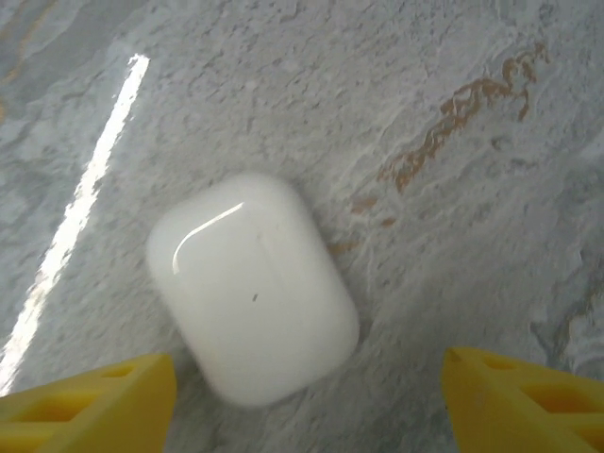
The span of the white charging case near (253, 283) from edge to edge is 4.4 cm.
